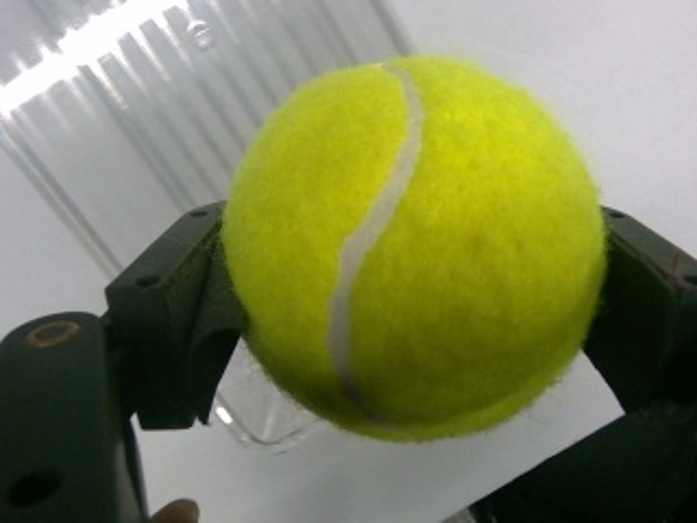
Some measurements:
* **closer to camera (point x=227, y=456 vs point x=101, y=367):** Point x=101, y=367.
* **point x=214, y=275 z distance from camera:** 9.1 centimeters.
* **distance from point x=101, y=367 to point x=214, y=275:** 2.9 centimeters.
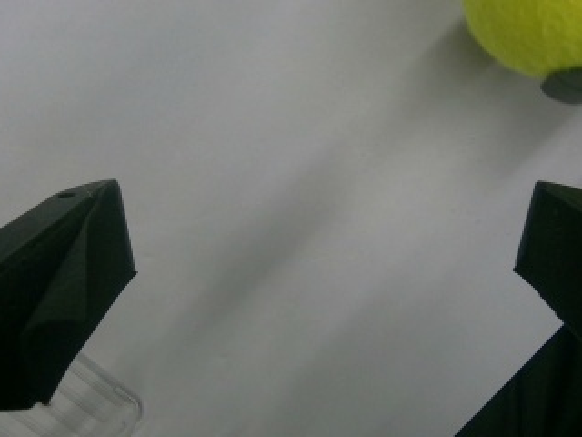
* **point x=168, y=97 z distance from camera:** 16.5 centimeters.
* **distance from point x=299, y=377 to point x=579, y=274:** 13.5 centimeters.
